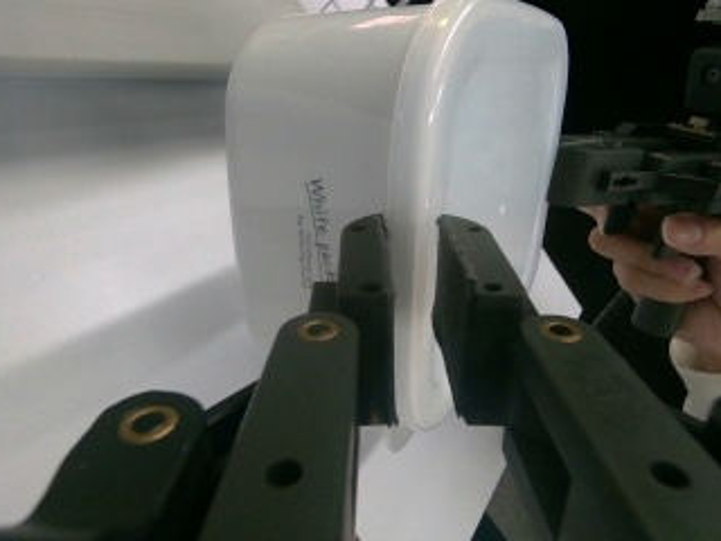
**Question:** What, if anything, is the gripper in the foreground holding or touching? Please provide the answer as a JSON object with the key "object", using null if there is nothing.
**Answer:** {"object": "translucent white plastic container with a lid"}

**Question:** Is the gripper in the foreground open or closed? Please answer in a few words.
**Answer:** Partly open, around an object.

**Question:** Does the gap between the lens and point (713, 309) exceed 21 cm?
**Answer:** yes

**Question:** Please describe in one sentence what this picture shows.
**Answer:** A dark gripper has its jaws around the lidded edge of a translucent white plastic container on a white surface, while a person's hand holds another dark gripper device at the right.

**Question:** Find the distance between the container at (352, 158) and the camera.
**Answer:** 13.9 cm

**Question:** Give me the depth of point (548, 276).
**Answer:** 51.9 cm

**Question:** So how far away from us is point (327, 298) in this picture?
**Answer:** 9.4 cm

